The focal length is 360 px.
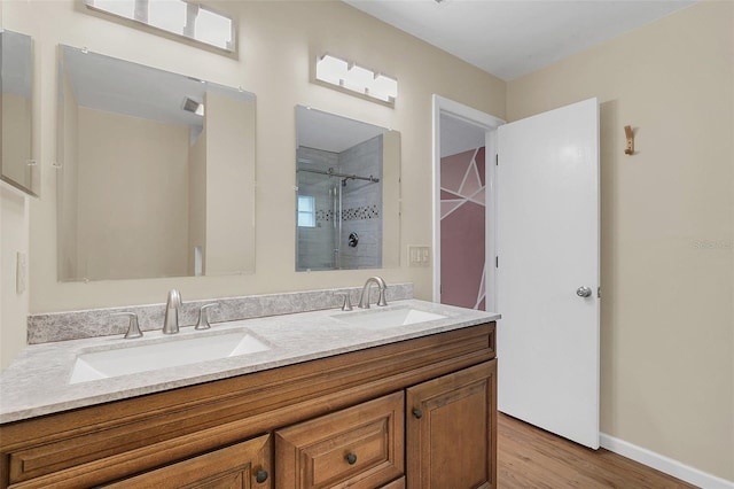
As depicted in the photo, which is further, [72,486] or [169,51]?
[169,51]

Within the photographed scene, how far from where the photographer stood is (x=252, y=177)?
5.00ft

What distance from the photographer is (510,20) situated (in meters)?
1.96

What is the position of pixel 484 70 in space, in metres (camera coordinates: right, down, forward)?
(0.84, -1.24, 2.55)

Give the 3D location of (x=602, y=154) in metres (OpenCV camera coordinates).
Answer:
(1.46, -0.56, 2.20)

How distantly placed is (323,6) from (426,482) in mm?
2116

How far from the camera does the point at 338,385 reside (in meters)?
1.07

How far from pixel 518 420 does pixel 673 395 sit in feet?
3.03

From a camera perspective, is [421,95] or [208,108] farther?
[421,95]

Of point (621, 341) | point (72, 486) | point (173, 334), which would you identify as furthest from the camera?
point (621, 341)

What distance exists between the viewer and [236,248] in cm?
149

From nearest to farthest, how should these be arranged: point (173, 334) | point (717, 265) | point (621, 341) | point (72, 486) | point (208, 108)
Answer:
point (72, 486)
point (173, 334)
point (208, 108)
point (717, 265)
point (621, 341)

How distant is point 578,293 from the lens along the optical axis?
2.12 meters

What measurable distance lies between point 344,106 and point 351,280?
90cm

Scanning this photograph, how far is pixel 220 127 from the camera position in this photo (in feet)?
4.82

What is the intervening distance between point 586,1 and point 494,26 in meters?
0.44

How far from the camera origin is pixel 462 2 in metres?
1.82

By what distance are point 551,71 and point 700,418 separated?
2.21 m

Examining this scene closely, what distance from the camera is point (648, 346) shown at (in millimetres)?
1998

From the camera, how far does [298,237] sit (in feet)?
5.44

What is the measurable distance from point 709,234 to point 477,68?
167 centimetres

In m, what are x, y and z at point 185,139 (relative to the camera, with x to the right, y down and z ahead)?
(-0.71, -0.41, 1.40)

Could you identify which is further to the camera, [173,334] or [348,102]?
[348,102]
